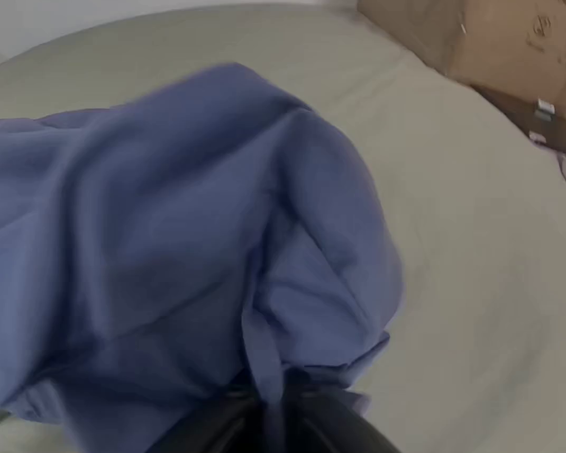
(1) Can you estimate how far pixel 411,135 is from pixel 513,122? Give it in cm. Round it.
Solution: Approx. 21 cm
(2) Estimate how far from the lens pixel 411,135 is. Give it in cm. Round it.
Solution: Approx. 24 cm
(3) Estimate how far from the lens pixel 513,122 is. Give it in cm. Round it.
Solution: Approx. 31 cm
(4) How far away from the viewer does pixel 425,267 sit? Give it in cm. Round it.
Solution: Approx. 15 cm
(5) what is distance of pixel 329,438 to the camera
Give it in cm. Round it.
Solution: Approx. 6 cm
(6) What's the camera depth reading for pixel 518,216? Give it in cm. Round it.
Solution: Approx. 19 cm
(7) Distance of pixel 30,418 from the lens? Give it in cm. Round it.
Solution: Approx. 8 cm
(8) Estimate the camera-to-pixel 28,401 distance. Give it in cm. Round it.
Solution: Approx. 9 cm
